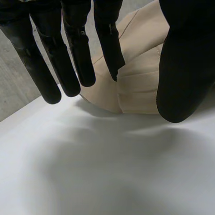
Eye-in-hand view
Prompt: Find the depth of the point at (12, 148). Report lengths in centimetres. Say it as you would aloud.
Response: twenty-two centimetres

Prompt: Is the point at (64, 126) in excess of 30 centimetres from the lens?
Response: no

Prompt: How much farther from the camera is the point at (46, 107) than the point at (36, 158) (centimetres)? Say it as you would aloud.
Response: seventeen centimetres

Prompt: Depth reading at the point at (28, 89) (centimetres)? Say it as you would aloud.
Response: fifty centimetres

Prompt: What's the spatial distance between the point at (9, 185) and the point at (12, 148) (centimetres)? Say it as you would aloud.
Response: eight centimetres

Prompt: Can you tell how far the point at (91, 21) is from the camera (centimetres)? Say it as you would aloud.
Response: sixty-five centimetres

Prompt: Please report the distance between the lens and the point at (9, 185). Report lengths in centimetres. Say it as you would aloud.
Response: fifteen centimetres

